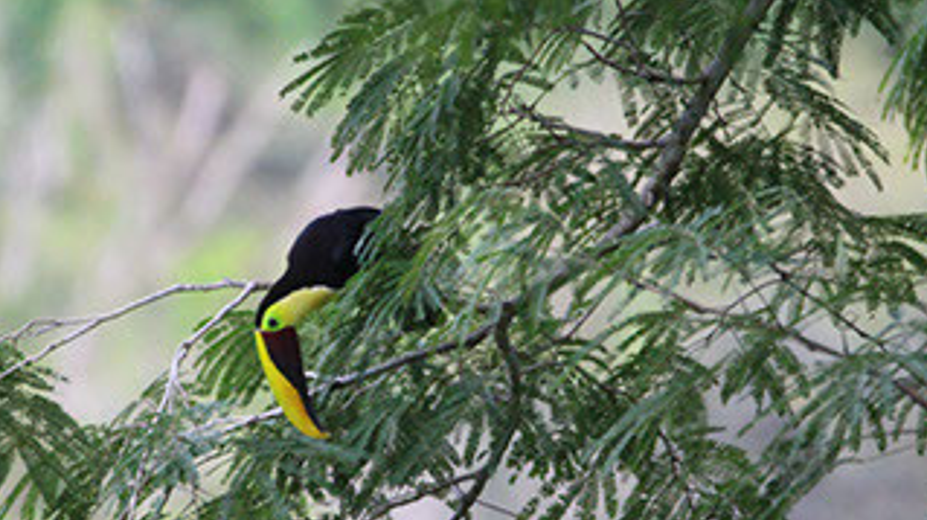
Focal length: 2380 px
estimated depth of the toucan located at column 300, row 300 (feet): 10.0
